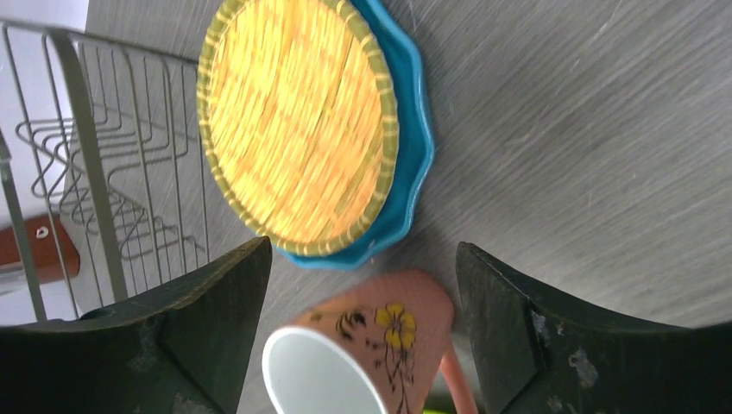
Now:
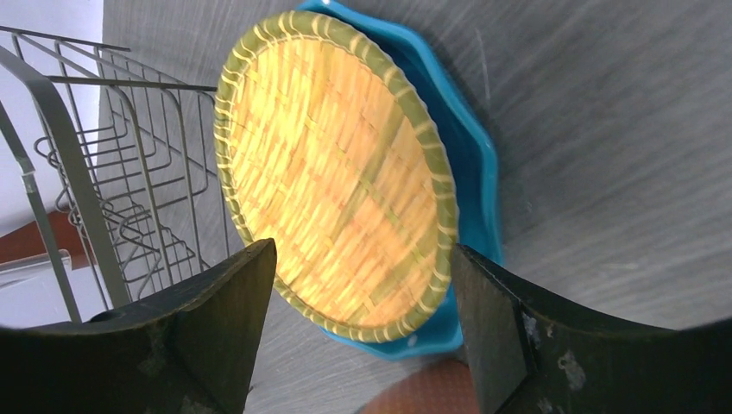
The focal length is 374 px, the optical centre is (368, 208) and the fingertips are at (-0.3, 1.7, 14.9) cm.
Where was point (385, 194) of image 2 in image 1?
[342, 114]
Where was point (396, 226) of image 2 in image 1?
[352, 139]
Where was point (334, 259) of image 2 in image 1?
[303, 188]
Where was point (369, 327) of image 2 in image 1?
[334, 237]
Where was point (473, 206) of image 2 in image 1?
[407, 92]
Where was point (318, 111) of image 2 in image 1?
[287, 57]
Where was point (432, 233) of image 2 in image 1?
[379, 130]
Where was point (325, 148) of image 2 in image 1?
[294, 89]
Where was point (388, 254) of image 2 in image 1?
[348, 167]
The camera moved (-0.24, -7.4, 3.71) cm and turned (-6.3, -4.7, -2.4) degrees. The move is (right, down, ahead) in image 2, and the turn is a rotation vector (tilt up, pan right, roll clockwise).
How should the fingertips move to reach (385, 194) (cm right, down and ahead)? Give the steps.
Match in image 1: (342, 114)
Lens distortion: small
With the camera's turn undone = (342, 114) rotated by (6.3, 4.7, 2.4) degrees = (377, 69)
Shift in y = 69 - 194 = -125 px
Pixels from centre = 69 - 208 = -139 px
Depth = (focal length * move down - pixels from centre * move ahead) / shift = (374 * (-7.4) - (-139) * 3.71) / (-125) = (-2767.6 - (-515.69)) / (-125) = -2251.91 / (-125) = 18.0 cm
Right of the camera = (x - centre x) * depth / focal length = (385 - 368) * 18.0 / 374 = 0.8 cm
Down from the camera = (y - centre y) * depth / focal length = (194 - 208) * 18.0 / 374 = -0.7 cm
Offset = (right, down, depth) - fingertips = (0.8, -0.7, 18.0) - (-0.3, 1.7, 14.9) = (1.1, -2.4, 3.1) cm
Is that point where the fingertips would close? no
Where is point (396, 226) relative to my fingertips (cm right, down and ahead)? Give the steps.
Match in image 1: (352, 139)
Lens distortion: small
With the camera's turn undone = (352, 139) rotated by (6.3, 4.7, 2.4) degrees = (387, 95)
Shift in y = 95 - 226 = -131 px
Pixels from centre = 95 - 208 = -113 px
Depth = (focal length * move down - pixels from centre * move ahead) / shift = (374 * (-7.4) - (-113) * 3.71) / (-131) = (-2767.6 - (-419.23)) / (-131) = -2348.37 / (-131) = 17.9 cm
Right of the camera = (x - centre x) * depth / focal length = (396 - 368) * 17.9 / 374 = 1.3 cm
Down from the camera = (y - centre y) * depth / focal length = (226 - 208) * 17.9 / 374 = 0.9 cm
Offset = (right, down, depth) - fingertips = (1.3, 0.9, 17.9) - (-0.3, 1.7, 14.9) = (1.6, -0.8, 3.0) cm
Is that point where the fingertips would close? no
